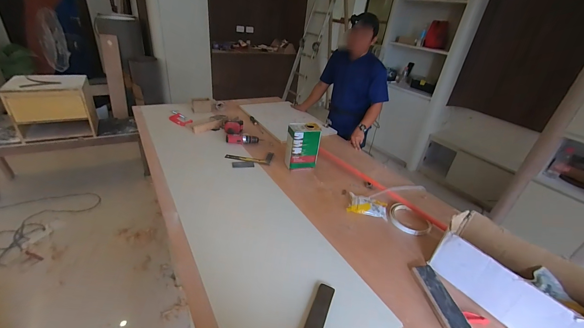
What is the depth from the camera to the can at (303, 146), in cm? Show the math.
Opposite edges: (302, 122), (302, 169)
True size parallel to the image plane ≈ 24.4 cm
Apparent size = 169 - 122 = 47 px
Focal length ≈ 260 px
Distance from the camera = focal length × true size / apparent size = 260 × 24.4 / 47 = 135.0 cm
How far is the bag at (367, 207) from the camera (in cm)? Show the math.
Opposite edges: (347, 207), (387, 216)
True size parallel to the image plane ≈ 18.3 cm
Apparent size = √((387 - 347)² + (216 - 207)²) = 41 px
Distance from the camera = focal length × true size / apparent size = 260 × 18.3 / 41 = 116.0 cm
